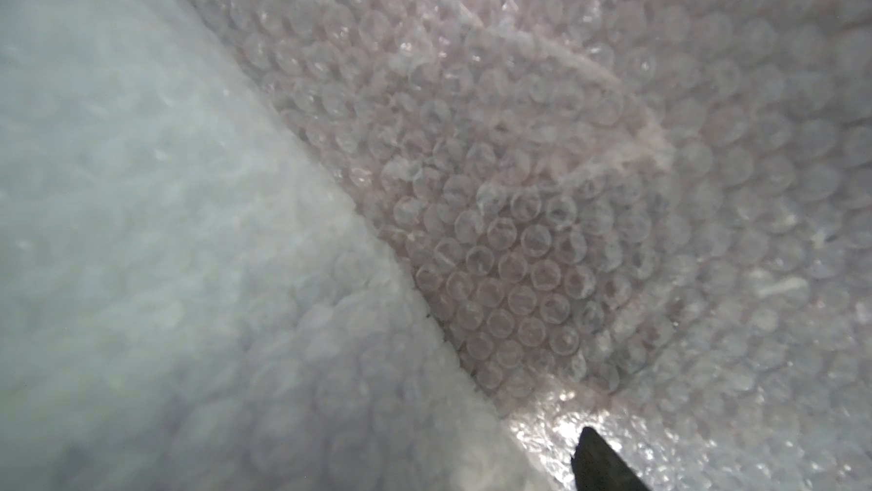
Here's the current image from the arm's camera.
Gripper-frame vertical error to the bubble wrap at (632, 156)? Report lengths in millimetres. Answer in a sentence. The up/down offset of the bubble wrap at (632, 156) from the tool axis, in gripper coordinates, is 70 millimetres up.
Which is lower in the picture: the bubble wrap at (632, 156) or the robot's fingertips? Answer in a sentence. The robot's fingertips are lower in the picture.
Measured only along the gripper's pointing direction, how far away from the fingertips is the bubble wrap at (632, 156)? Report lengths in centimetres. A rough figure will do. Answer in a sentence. Ignoring sideways offset, the bubble wrap at (632, 156) is ahead of the fingertips along the gripper's pointing direction by 3 centimetres.
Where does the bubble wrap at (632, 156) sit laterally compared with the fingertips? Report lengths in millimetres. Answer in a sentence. To be in line with the bubble wrap at (632, 156), the fingertips should slide 47 millimetres to the right.
